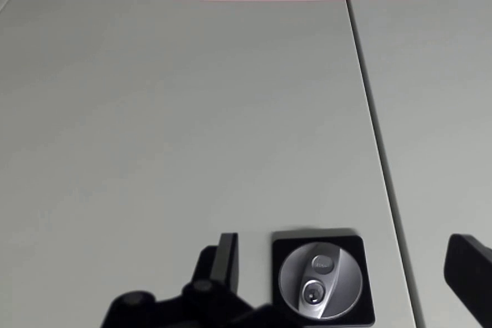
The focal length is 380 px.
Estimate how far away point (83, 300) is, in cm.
36.2
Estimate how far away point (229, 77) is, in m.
0.528
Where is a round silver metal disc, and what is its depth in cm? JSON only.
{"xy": [321, 274], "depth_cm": 33.7}
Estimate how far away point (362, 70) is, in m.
0.512
